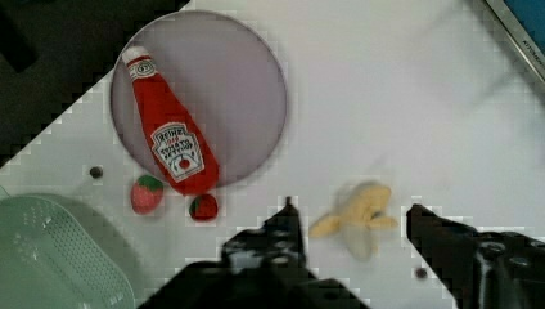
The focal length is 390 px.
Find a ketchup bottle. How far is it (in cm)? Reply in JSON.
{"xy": [170, 131], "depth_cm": 50.1}
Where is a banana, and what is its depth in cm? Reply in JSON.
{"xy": [360, 215], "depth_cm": 56.9}
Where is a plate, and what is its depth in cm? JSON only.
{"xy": [212, 84], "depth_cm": 55.2}
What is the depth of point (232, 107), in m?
0.554
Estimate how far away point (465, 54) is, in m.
0.581
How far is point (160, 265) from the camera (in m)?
0.558
